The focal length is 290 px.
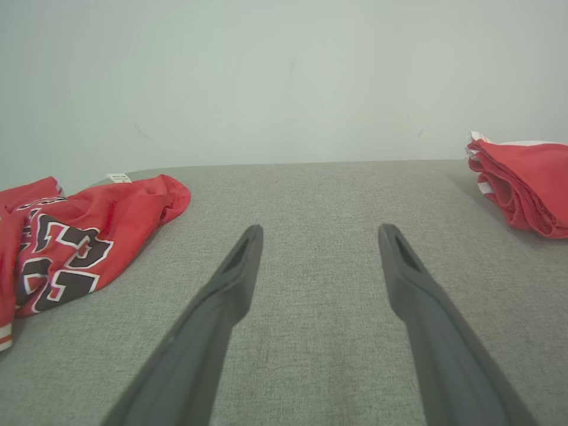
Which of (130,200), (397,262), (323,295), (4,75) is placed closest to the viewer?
(397,262)

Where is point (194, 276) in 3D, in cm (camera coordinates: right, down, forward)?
(-7.6, 5.5, 25.1)

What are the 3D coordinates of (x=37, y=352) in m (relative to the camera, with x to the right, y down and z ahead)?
(-0.175, 0.100, 0.208)

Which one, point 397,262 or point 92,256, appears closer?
point 397,262

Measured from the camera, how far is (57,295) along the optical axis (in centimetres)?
23.6

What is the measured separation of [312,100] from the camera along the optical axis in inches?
22.98

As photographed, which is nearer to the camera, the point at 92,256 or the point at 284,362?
the point at 284,362

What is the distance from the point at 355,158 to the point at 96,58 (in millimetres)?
548

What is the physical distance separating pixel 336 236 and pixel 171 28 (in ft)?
1.709

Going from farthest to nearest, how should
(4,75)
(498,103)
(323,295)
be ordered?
(4,75) → (498,103) → (323,295)

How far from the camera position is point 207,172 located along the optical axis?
459 millimetres

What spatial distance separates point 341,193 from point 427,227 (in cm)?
11.2

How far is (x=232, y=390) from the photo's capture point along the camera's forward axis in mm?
173

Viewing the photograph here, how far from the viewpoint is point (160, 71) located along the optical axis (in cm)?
58.3

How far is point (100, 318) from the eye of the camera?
22.7cm

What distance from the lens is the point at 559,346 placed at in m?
0.163

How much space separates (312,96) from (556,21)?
1.615 ft

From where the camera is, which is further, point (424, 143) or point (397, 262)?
point (424, 143)

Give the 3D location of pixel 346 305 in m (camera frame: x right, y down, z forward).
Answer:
(0.047, 0.070, 0.209)

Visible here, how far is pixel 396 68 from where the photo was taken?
0.543 meters

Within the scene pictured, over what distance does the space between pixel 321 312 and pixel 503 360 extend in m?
0.125

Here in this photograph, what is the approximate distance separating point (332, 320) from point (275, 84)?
504mm

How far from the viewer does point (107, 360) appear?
198 mm
